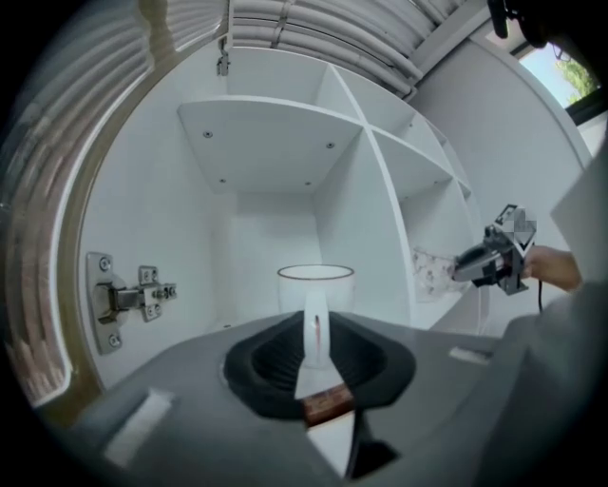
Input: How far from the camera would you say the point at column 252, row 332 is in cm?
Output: 7.3 cm
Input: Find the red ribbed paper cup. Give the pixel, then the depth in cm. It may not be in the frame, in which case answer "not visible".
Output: not visible
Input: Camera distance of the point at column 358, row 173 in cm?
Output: 21.7 cm
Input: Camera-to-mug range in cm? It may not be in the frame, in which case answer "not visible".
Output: 11.1 cm
